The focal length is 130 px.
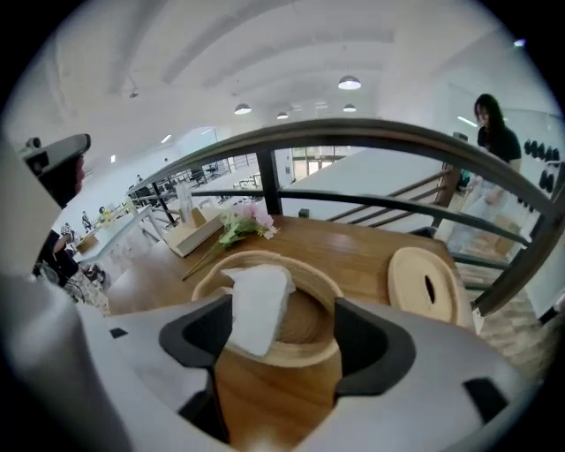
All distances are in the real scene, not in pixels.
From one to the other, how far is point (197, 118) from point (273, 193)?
17.755 feet

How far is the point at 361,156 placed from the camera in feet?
4.139

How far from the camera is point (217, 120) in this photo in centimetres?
393.1

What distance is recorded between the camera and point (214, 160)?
1.580 ft

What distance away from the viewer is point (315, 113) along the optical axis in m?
4.430

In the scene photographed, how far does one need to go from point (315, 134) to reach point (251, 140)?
201 mm

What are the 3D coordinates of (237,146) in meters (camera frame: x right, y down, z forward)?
(-0.154, -0.278, 0.403)

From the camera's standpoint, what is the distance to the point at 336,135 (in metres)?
0.297

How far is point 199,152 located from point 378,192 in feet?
5.600

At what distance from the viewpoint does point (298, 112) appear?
4655 mm

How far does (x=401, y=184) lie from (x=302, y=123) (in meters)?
1.588

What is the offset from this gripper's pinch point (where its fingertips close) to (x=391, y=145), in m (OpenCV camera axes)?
(0.287, -0.268, 0.148)

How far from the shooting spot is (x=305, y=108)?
14.473 ft

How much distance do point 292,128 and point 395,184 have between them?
5.112 feet

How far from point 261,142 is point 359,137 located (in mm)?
282

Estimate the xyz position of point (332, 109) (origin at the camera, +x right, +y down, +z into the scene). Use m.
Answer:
(1.954, -4.690, 4.079)

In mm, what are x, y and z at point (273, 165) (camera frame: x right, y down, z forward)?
(-35, -222, 444)

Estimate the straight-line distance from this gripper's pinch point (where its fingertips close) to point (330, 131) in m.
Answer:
0.384

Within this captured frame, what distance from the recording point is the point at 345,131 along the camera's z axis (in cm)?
28.2

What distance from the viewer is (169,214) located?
120.0 centimetres
